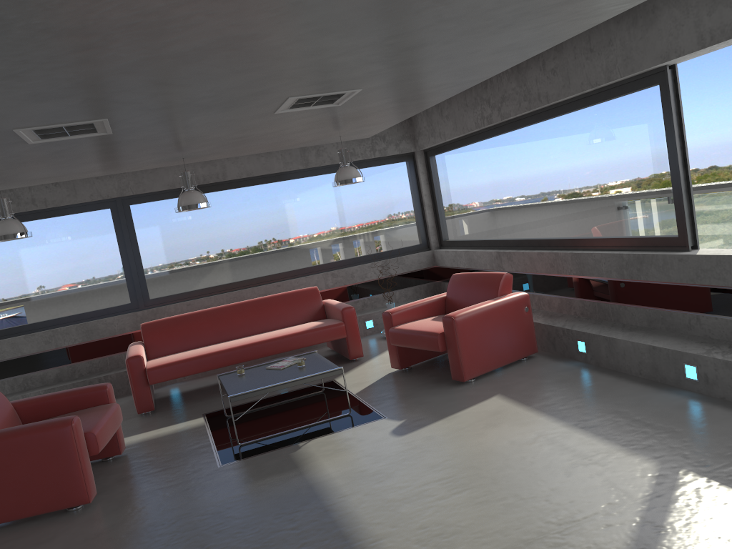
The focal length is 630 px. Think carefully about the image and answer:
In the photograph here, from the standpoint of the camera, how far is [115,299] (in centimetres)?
828

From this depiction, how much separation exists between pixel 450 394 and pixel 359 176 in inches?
114

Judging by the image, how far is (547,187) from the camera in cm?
689

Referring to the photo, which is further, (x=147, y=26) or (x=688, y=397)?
(x=688, y=397)

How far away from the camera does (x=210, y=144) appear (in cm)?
619

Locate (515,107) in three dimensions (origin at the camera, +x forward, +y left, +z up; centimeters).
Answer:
(681, -161, 179)

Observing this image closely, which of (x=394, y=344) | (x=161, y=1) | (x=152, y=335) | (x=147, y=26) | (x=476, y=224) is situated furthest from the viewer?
(x=476, y=224)

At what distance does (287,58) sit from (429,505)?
8.73 feet

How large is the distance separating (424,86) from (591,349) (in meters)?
2.80

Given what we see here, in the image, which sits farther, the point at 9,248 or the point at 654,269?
the point at 9,248

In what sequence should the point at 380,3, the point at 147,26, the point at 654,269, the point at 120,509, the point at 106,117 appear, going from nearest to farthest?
the point at 147,26, the point at 380,3, the point at 106,117, the point at 120,509, the point at 654,269

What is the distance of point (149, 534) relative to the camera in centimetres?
399

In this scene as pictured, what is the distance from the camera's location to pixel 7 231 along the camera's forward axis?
6198 millimetres

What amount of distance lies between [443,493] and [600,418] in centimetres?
144

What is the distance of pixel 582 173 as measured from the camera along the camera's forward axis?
20.6ft

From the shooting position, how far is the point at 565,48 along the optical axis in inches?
231

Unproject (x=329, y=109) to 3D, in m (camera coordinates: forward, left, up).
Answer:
(5.33, 0.31, 1.39)

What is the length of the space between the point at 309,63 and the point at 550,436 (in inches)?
115

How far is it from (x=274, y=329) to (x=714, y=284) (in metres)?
4.93

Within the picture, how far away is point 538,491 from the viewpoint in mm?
3650

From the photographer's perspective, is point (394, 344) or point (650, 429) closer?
point (650, 429)

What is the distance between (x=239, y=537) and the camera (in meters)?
3.73

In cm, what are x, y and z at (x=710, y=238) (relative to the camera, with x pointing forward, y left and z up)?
(776, -421, 44)
